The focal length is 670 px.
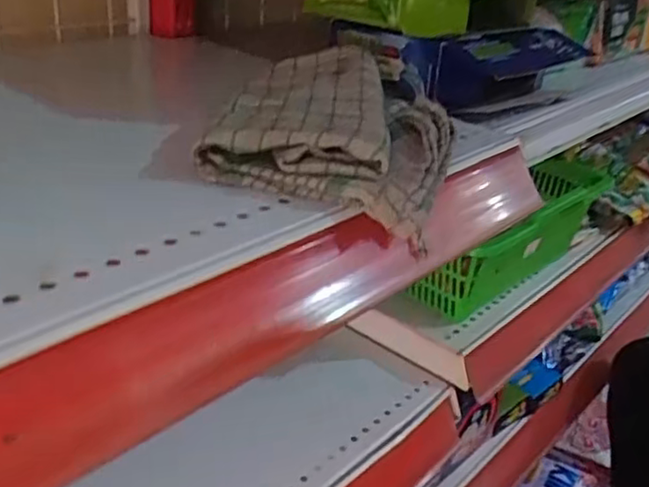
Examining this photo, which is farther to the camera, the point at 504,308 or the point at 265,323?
the point at 504,308

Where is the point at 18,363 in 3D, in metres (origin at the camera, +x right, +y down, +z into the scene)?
(-0.092, 0.036, 0.201)

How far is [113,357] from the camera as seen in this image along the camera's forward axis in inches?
8.68

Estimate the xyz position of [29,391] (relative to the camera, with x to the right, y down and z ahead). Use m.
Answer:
(-0.089, 0.045, 0.202)

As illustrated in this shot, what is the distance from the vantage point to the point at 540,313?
58.3 centimetres

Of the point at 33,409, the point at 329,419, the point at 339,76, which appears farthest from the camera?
the point at 329,419

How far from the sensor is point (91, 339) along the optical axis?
0.217 m

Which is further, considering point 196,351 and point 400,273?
point 400,273

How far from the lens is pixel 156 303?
23.3cm

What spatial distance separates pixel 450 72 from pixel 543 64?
0.071m

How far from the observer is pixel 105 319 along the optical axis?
0.221m

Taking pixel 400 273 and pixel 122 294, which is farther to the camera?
pixel 400 273

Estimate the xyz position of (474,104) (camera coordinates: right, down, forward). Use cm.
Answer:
(10.2, -9.5, 45.5)

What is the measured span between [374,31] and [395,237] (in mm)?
208

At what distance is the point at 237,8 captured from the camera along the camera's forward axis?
0.721 metres

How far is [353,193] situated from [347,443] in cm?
22.5

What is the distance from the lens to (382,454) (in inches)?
17.79

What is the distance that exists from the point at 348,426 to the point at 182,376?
0.255 metres

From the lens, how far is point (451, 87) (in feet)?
1.461

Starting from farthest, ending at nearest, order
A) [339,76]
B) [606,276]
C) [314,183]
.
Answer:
[606,276]
[339,76]
[314,183]

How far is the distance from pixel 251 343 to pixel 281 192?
0.079 m

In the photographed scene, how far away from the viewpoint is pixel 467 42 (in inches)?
17.03

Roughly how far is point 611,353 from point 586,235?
0.247 meters
